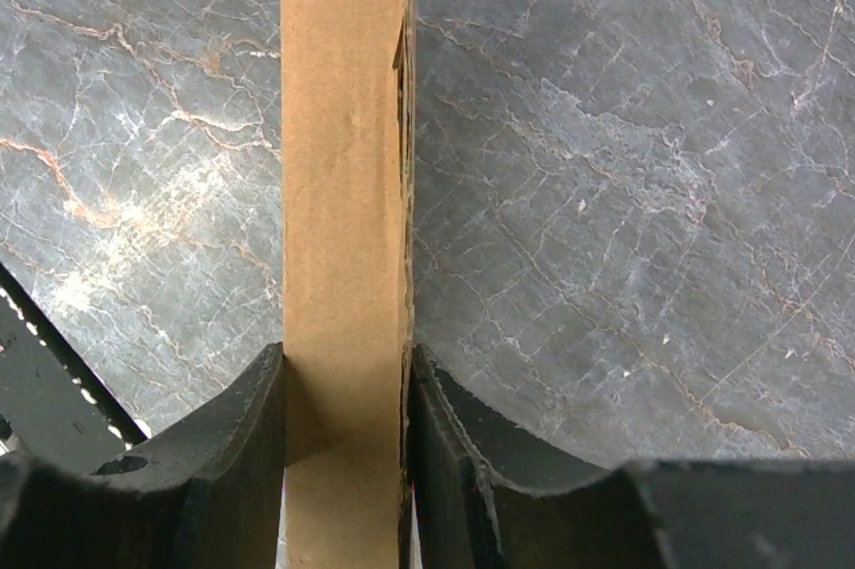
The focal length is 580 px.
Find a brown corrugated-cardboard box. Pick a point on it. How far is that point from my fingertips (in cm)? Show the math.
Where the fingertips would meet: pixel (348, 354), depth ~ 15.0 cm
Brown corrugated-cardboard box: pixel (343, 7), depth ~ 12.9 cm
Forward = object depth - fingertip depth = 12.9 - 15.0 = -2.1 cm
Right of the fingertips ~ -0.1 cm
Down from the fingertips ~ -8.0 cm
Straight-line distance = sqrt(forward**2 + right**2 + down**2) = sqrt((-2.1)**2 + (-0.1)**2 + (-8.0)**2) = 8.3 cm
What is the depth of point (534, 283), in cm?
26.4
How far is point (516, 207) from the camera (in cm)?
26.3
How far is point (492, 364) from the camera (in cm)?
26.7
